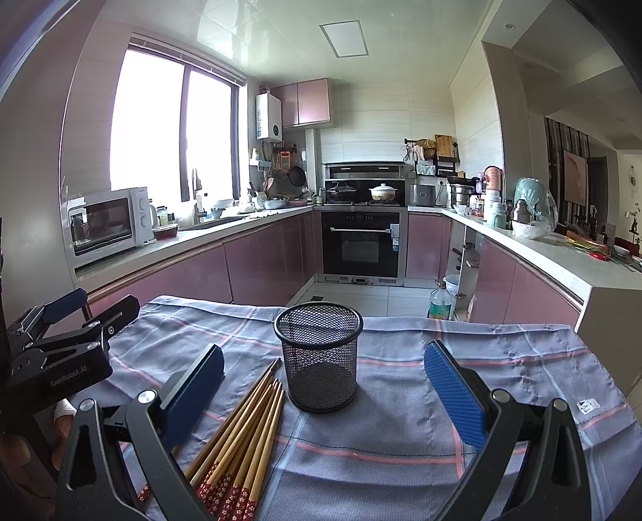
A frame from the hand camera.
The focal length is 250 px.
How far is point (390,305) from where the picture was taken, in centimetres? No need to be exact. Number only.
202

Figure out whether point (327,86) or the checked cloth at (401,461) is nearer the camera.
checked cloth at (401,461)

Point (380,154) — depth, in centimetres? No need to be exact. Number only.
247

